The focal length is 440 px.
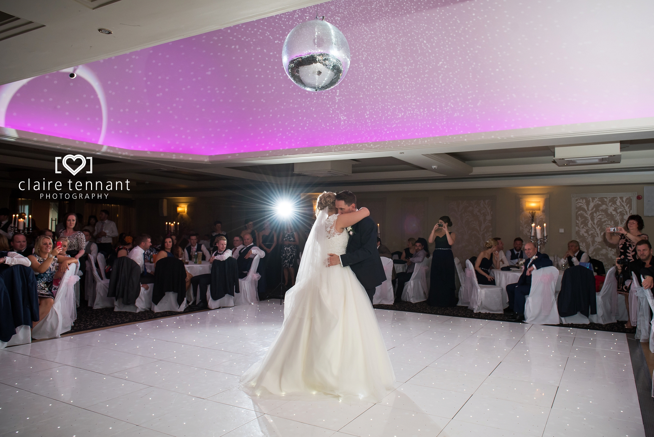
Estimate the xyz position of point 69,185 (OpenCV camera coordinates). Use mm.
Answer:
(-7795, -1011, 13203)

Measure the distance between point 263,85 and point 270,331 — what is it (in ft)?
11.8

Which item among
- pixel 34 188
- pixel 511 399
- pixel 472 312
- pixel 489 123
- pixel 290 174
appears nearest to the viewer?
pixel 511 399

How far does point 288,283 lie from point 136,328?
3862 mm

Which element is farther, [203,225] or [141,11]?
[203,225]

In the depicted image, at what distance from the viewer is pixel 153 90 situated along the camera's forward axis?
6609mm

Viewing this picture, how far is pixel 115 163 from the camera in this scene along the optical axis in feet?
31.2

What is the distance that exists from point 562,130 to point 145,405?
522cm

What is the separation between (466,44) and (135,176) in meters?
9.72

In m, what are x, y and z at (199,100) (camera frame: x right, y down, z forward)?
(-2.03, -1.87, 6.91)

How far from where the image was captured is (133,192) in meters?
15.1

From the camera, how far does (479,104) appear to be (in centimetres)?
559

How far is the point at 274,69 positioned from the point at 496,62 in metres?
3.01

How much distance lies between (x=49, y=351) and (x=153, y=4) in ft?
11.6

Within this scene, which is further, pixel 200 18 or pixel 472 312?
pixel 472 312

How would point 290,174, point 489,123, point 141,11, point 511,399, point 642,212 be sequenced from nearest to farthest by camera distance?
point 141,11 → point 511,399 → point 489,123 → point 642,212 → point 290,174

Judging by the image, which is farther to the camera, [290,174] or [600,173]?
[290,174]

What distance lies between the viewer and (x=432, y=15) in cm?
493

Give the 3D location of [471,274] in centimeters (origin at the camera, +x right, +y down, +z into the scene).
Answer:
(230, 89, 696)

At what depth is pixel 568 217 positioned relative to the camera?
9641 millimetres

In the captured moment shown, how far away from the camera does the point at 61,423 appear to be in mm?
2686

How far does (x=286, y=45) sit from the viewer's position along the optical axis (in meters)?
2.47

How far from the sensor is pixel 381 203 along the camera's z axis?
11.6 meters
